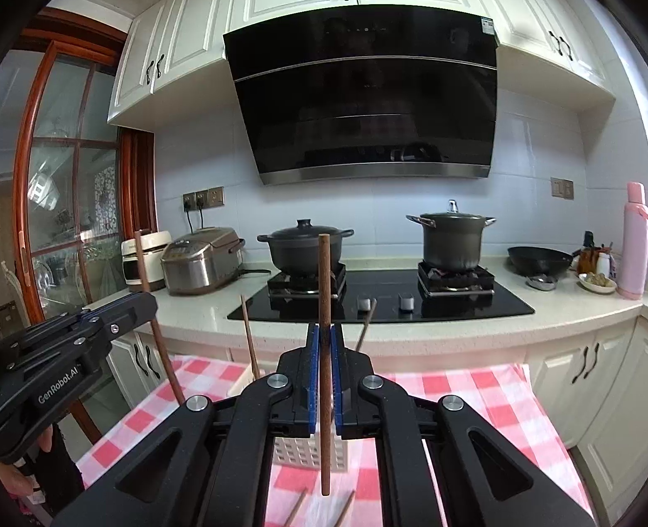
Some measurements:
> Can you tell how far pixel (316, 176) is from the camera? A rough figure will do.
93cm from the camera.
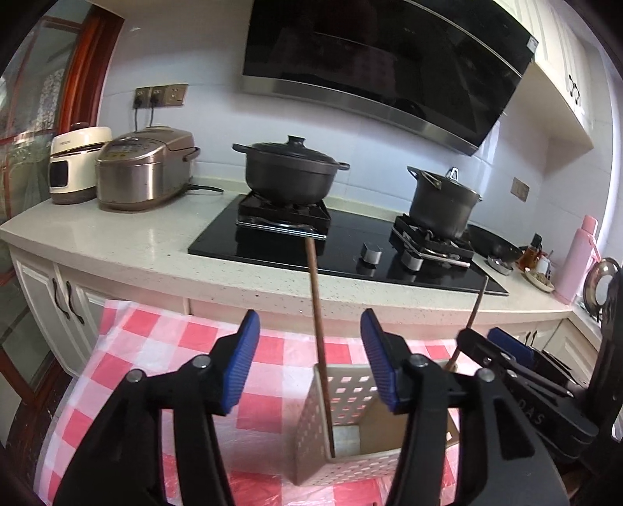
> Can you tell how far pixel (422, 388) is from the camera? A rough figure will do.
6cm from the camera.
